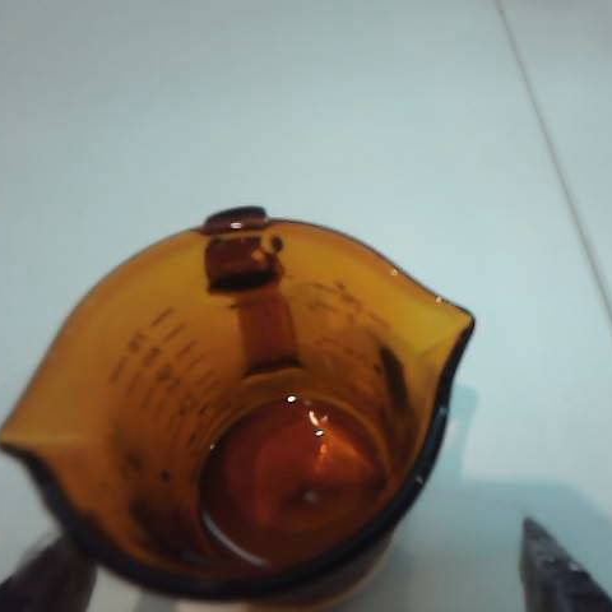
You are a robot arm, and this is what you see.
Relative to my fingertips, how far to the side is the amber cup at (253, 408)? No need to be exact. 19 mm left
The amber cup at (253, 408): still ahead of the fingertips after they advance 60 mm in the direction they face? no
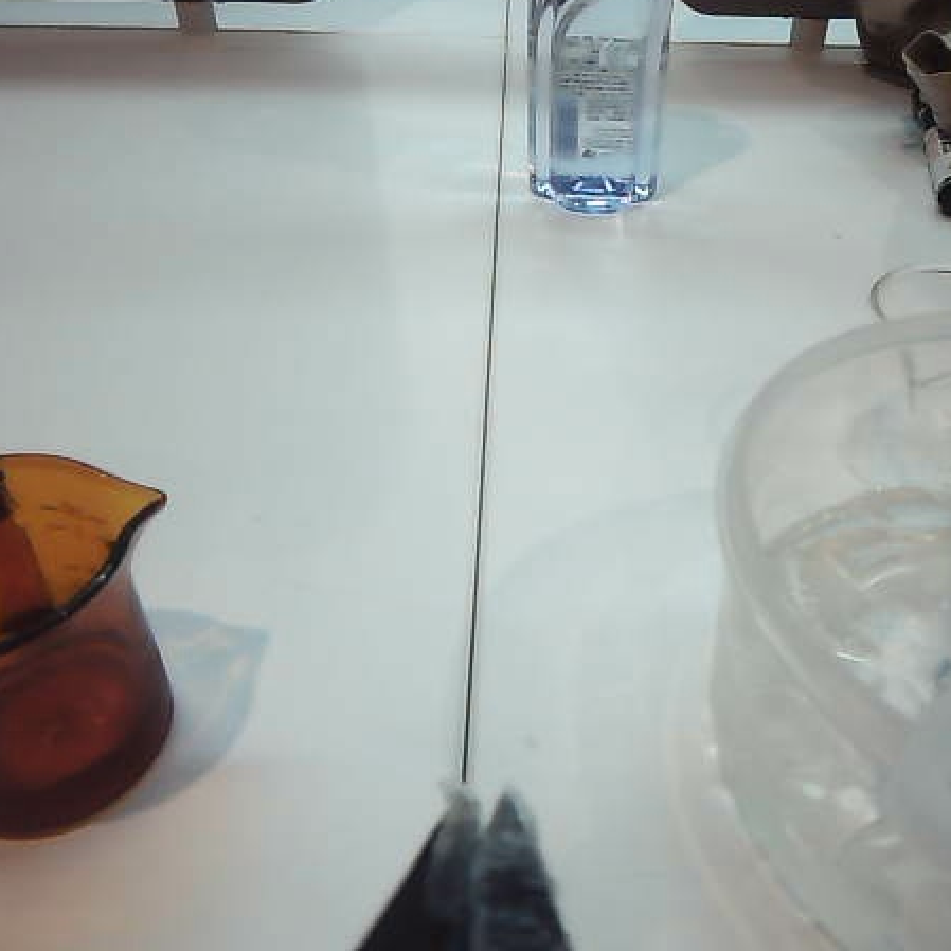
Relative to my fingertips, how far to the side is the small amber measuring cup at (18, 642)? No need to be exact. 90 mm left
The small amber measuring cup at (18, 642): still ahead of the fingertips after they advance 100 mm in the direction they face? no
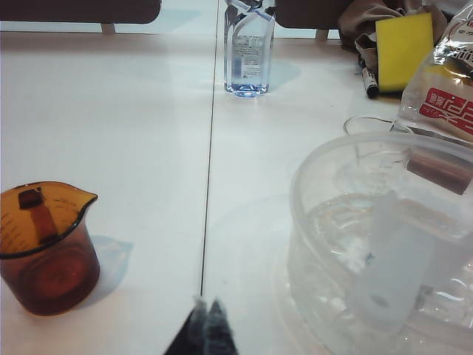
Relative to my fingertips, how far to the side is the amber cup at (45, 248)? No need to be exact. 90 mm left
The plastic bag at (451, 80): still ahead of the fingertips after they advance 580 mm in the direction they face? no
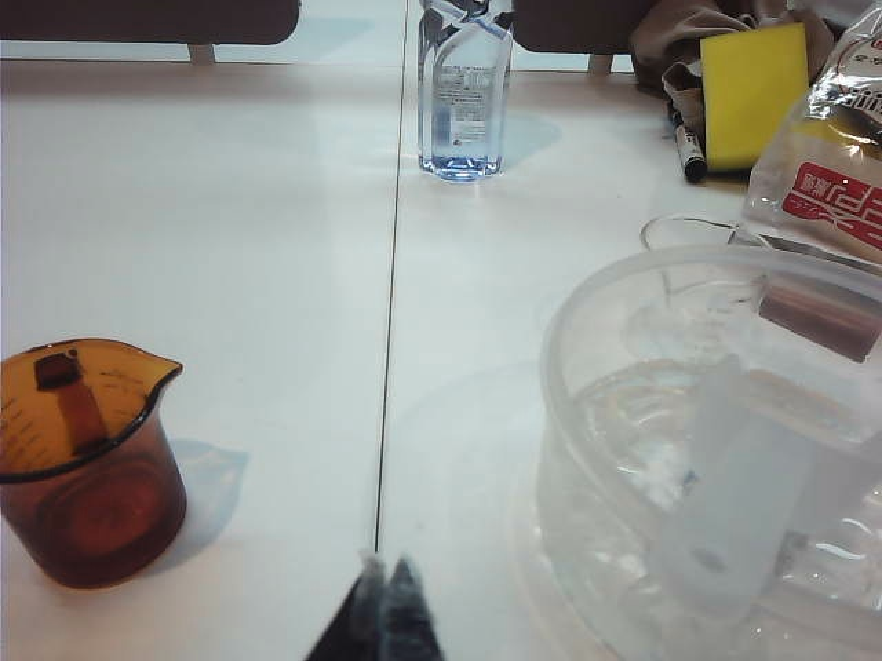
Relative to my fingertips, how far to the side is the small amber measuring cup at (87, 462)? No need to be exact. 89 mm left
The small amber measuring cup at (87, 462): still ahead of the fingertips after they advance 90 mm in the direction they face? no
